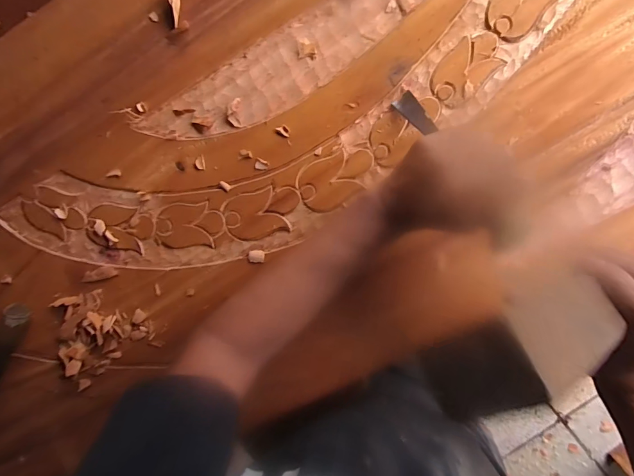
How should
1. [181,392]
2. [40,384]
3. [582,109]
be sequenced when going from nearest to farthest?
[181,392], [582,109], [40,384]

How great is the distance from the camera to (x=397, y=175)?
363 millimetres

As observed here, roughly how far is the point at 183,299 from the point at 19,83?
0.34 m

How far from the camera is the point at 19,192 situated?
0.49 metres

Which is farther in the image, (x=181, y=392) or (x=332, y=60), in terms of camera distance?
(x=332, y=60)

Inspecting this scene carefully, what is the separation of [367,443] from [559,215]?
304 millimetres

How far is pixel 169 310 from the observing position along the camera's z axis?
476 millimetres

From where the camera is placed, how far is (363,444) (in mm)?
358

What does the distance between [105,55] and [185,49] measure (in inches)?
4.16

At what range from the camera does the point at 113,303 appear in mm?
482

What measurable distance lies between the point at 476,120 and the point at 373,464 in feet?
1.17

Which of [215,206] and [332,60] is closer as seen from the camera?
[332,60]

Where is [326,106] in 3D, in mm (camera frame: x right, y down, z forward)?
(12, -154, 418)

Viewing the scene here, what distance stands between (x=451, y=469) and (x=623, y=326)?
219mm

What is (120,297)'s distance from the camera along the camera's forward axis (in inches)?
18.98

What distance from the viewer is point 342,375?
1.528 feet

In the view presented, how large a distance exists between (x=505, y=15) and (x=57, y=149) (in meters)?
0.56

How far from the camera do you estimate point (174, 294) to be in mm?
472

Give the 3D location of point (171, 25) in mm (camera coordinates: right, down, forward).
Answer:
(-174, -256, 425)

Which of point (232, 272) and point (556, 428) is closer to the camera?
point (232, 272)

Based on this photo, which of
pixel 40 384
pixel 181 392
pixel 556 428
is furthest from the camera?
pixel 556 428

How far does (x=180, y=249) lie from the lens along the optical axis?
46.5 cm

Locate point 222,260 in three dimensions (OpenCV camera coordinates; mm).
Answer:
(-117, 25, 462)
